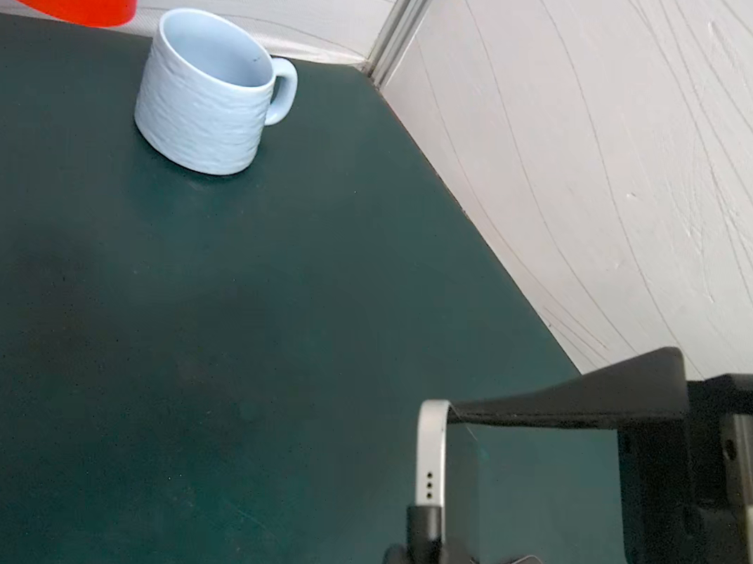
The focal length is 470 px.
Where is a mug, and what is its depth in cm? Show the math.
Pixel: (218, 88)
Edges: (190, 168), (238, 26)
Size in pixels = √((238 − 190)² + (168 − 26)²) = 150 px
Real size ≈ 12.5 cm
Depth = focal length × real size ÷ size in pixels = 470 × 12.5 ÷ 150 = 39.2 cm
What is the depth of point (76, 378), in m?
0.279
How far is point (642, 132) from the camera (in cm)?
53.3
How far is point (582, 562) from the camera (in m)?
0.419
